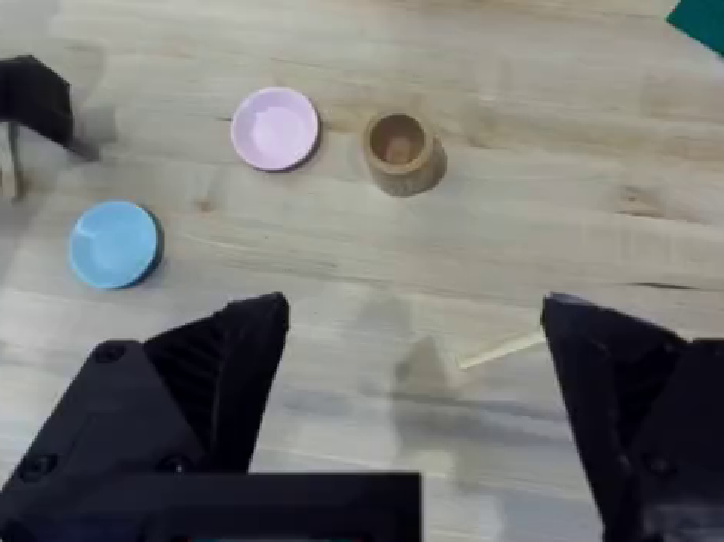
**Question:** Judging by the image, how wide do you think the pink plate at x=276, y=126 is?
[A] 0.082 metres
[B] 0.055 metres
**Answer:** A

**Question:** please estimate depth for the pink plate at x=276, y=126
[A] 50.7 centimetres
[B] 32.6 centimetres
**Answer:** A

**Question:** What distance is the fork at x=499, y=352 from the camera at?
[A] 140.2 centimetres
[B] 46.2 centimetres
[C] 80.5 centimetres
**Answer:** B

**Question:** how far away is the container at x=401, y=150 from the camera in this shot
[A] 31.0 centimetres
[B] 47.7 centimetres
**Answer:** B

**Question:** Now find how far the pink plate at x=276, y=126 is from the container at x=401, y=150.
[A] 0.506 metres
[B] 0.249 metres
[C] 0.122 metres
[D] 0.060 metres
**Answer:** C

